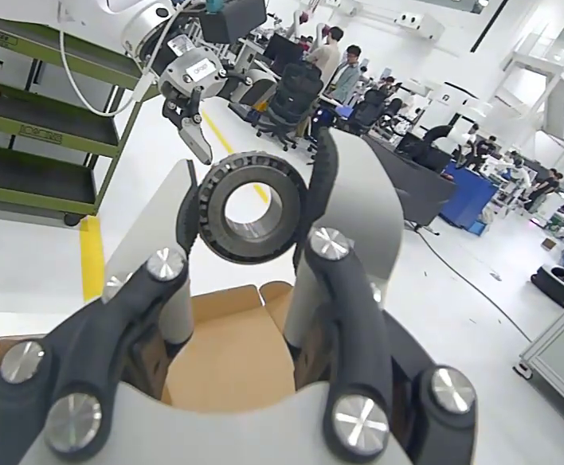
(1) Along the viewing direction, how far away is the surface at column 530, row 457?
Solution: Approximately 1905 millimetres.
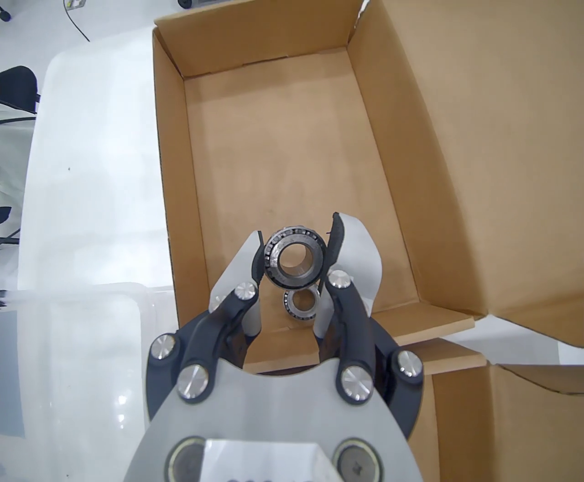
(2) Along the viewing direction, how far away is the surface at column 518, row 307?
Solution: Approximately 134 millimetres.
